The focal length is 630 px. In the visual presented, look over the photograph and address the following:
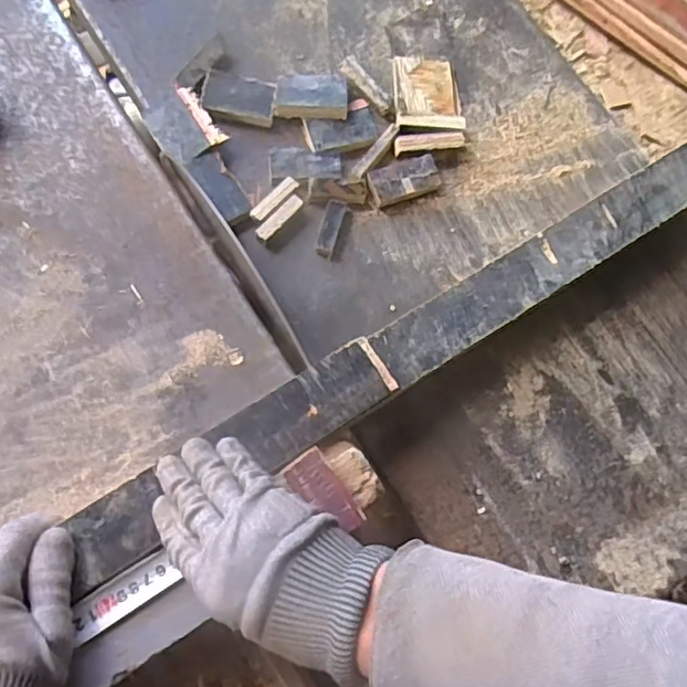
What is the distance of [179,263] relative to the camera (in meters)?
0.529

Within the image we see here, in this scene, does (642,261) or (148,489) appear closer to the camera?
(148,489)

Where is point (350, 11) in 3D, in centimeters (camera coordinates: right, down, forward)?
(0.7, -32.0, 60.5)

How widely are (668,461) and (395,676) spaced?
1.139ft

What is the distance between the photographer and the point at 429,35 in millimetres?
610

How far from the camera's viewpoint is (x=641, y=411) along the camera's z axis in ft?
1.783

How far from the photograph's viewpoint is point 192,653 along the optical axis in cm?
50.2

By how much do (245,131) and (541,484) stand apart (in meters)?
0.396

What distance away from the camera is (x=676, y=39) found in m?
1.503

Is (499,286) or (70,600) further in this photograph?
(499,286)

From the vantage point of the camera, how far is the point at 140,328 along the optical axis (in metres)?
0.514

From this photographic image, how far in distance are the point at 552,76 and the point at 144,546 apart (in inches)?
22.03

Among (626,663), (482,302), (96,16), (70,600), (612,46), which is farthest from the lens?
(612,46)

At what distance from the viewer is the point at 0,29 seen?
0.555 m

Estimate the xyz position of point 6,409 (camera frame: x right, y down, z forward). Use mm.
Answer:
(-264, 51, 490)

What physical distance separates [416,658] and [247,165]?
413 mm

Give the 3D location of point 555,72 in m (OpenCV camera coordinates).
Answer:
(0.208, -0.267, 0.618)

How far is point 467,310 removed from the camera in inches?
19.81

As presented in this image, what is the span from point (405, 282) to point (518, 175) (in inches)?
6.07

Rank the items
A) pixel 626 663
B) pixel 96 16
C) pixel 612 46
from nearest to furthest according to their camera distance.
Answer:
pixel 626 663 < pixel 96 16 < pixel 612 46

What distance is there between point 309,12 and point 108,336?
360 millimetres

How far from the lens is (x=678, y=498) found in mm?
530
